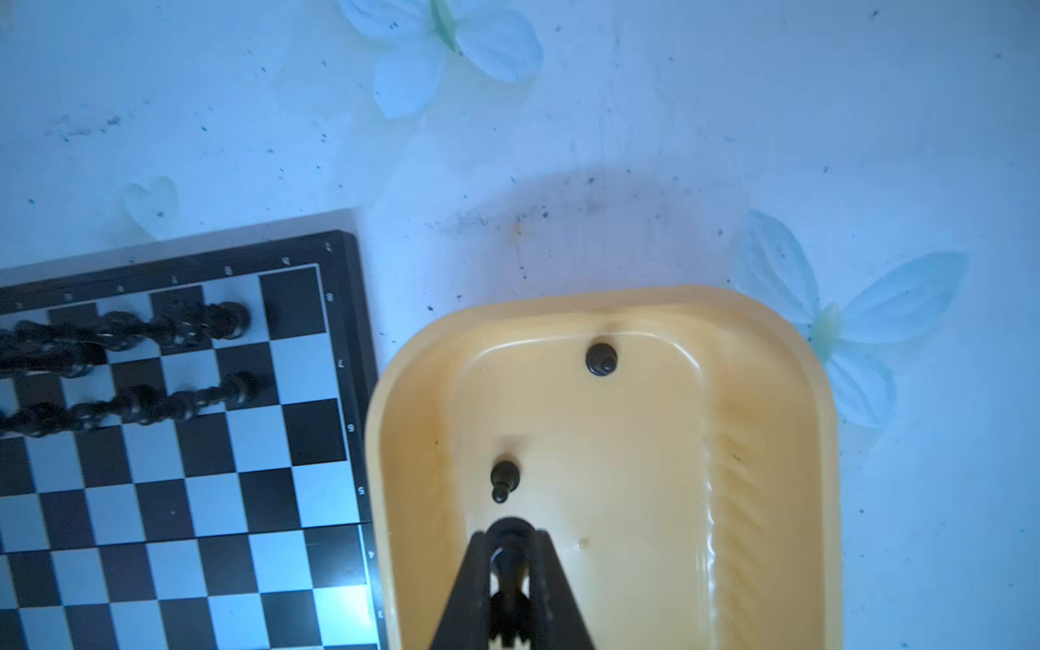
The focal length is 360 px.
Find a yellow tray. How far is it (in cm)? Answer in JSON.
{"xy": [677, 456], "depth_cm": 18.7}
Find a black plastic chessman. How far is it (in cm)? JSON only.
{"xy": [514, 551], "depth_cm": 8.7}
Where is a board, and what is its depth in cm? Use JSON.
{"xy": [189, 533], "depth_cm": 20.3}
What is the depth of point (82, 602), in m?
0.21
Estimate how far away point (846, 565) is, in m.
0.19
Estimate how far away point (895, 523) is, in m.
0.18
